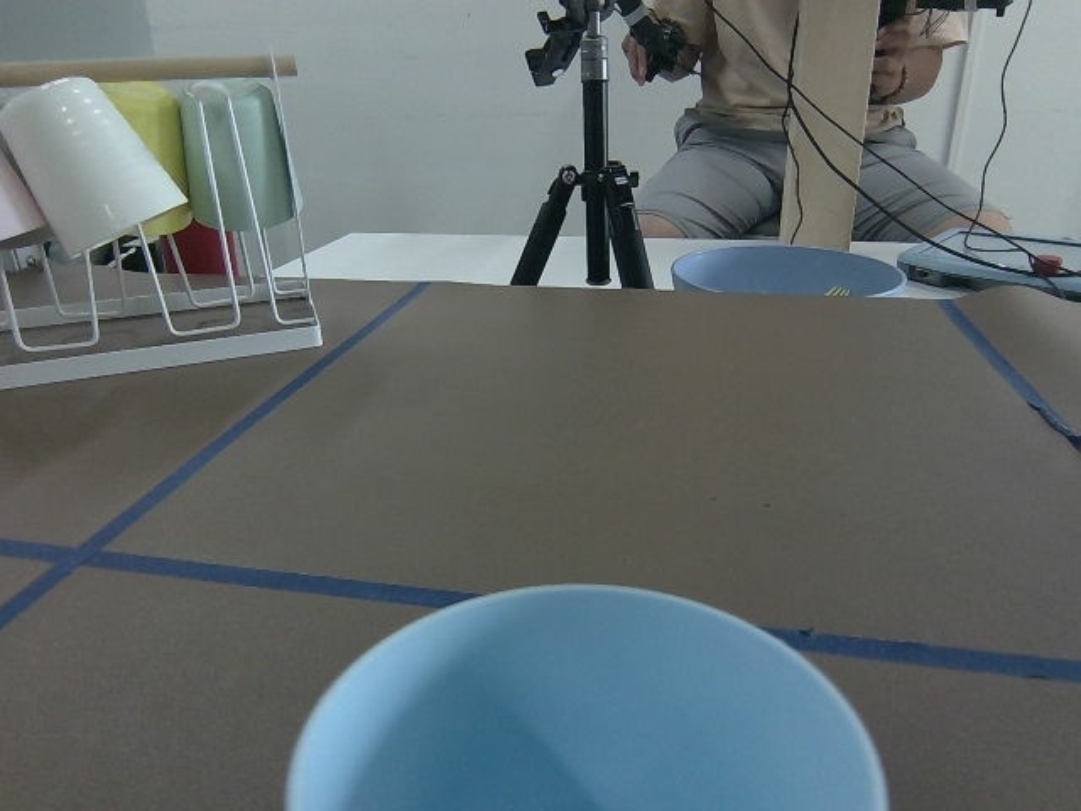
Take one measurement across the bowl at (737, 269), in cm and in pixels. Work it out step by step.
Actual span ≈ 19.7 cm
Opposite edges: (673, 267), (902, 273)
Apparent span = √((902 − 673)² + (273 − 267)²) = 229 px
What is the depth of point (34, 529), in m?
0.32
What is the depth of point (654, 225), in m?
1.31
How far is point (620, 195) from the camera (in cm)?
65.0
